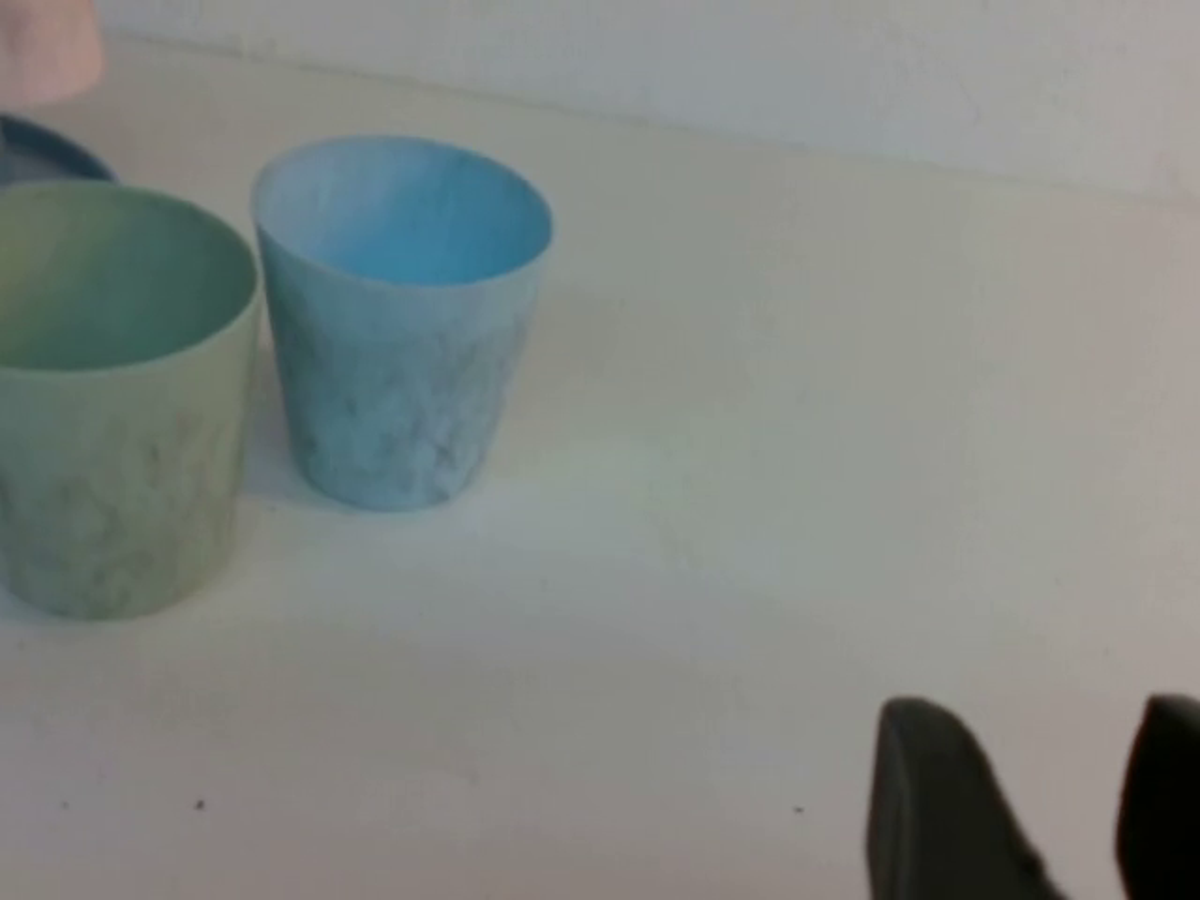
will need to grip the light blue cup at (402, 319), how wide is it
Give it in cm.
Around 7.3cm.
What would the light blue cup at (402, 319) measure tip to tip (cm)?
Around 10.9cm.
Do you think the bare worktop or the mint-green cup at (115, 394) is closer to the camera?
The mint-green cup.
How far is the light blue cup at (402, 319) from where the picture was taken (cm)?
Around 28.9cm.
